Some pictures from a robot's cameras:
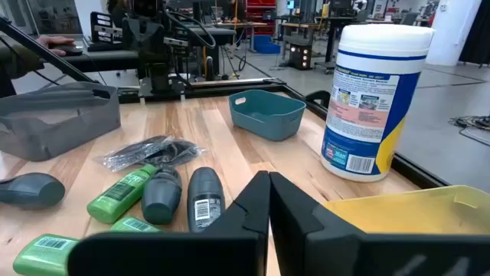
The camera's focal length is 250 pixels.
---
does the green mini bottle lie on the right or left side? left
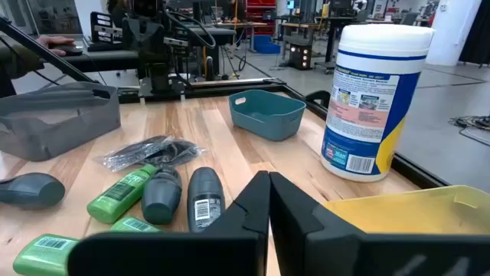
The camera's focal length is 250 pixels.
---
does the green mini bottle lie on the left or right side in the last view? left
